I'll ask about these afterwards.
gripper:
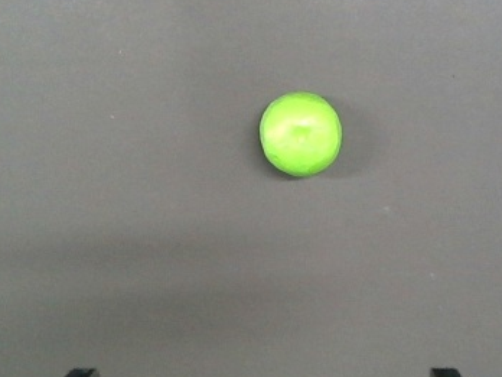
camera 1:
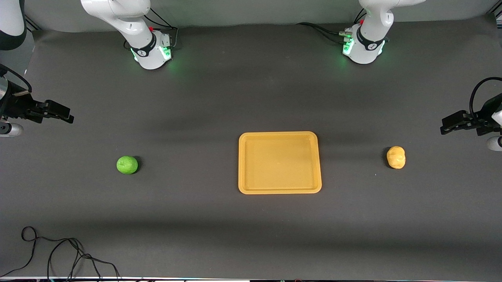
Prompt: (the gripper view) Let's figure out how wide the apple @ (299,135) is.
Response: About 7.5 centimeters.

